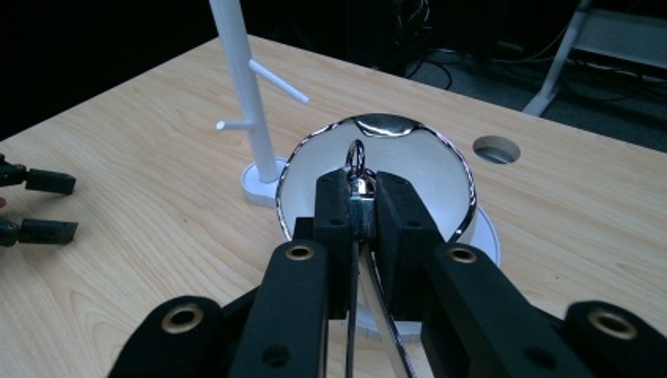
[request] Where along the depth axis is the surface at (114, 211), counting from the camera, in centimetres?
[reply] Looks like 35.8 cm.
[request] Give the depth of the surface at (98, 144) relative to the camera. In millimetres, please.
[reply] 446 mm or so.
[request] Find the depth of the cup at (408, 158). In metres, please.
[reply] Roughly 0.265 m.
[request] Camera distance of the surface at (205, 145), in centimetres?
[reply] Maybe 42.2 cm.
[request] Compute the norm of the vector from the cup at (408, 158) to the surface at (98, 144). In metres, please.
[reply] That's roughly 0.410 m.
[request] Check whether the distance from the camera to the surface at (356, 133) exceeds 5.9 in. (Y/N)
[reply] Y
